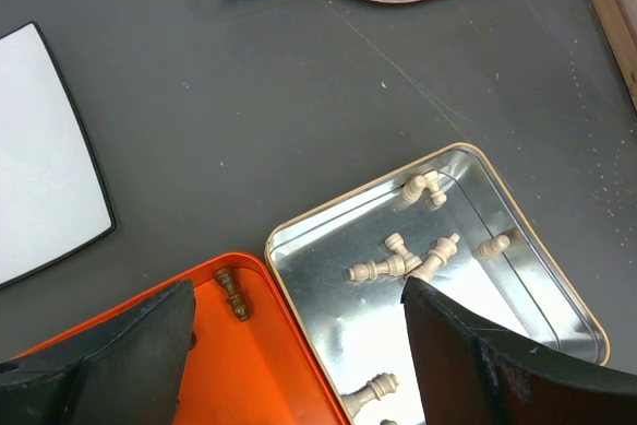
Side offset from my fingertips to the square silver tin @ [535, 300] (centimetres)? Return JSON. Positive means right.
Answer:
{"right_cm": 19.1}
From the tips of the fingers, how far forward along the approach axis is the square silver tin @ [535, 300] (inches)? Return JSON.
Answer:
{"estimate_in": 3.9}
